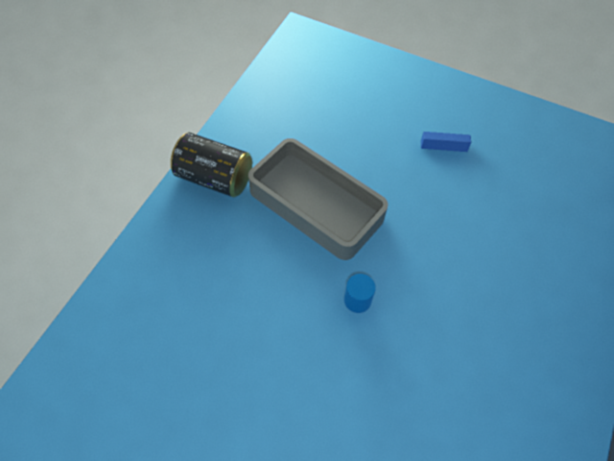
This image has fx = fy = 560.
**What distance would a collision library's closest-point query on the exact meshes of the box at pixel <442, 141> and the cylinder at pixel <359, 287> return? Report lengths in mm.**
287 millimeters.

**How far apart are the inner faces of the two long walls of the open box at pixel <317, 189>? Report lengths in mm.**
94 millimeters.

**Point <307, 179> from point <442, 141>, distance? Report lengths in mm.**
237 millimeters.

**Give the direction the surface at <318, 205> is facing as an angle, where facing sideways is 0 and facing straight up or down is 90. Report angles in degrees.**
90 degrees.

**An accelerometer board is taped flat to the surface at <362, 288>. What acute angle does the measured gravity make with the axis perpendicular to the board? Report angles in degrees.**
0 degrees.

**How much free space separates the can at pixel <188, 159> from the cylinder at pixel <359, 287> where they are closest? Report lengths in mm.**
226 millimeters.

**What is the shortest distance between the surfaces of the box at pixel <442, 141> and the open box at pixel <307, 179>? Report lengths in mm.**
150 millimeters.

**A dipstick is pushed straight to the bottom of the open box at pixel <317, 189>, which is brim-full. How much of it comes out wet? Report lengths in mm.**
35 millimeters.

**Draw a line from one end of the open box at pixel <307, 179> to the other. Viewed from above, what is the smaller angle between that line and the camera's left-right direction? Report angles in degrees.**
39 degrees.

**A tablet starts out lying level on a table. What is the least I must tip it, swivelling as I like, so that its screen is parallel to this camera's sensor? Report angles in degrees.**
31 degrees.

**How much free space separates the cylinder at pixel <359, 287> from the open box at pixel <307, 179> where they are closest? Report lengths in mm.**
46 millimeters.

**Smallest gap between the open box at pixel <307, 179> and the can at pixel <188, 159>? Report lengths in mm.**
6 millimeters.

